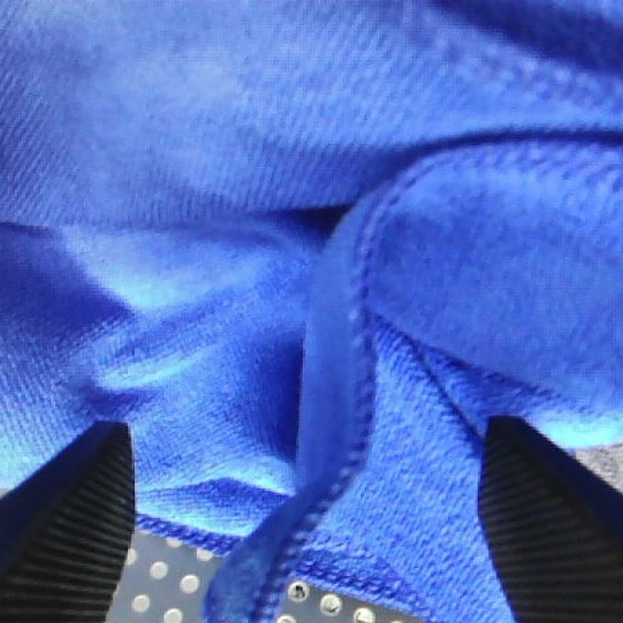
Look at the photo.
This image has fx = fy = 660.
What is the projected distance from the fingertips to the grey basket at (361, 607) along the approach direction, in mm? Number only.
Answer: 49
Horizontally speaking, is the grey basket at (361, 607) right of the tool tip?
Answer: Yep
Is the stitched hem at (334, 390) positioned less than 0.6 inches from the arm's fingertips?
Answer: Nope
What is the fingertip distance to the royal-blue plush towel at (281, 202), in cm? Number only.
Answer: 4.9
